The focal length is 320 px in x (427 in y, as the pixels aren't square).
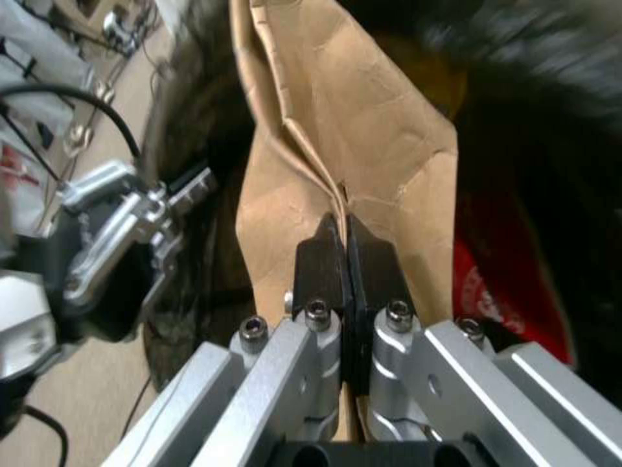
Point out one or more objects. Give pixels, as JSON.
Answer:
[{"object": "brown paper bag", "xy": [352, 130]}]

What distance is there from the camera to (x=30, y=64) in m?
1.53

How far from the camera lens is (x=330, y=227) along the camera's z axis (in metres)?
0.12

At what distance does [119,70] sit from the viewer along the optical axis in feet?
6.04

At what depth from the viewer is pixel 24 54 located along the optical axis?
4.964 feet

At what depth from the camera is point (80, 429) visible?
1052 millimetres
